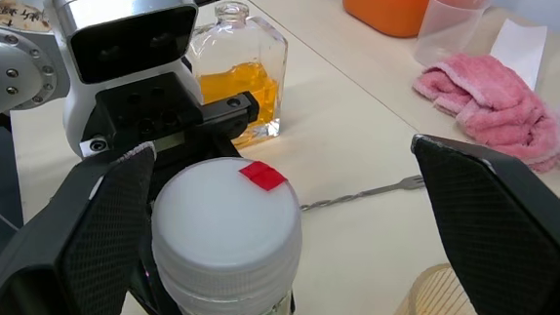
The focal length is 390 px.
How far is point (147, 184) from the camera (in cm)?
8.9
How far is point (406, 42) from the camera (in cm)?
57.1
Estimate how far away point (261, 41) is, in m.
0.333
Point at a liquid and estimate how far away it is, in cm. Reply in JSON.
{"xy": [249, 76], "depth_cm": 34.0}
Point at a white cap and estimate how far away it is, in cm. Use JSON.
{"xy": [226, 235], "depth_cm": 8.8}
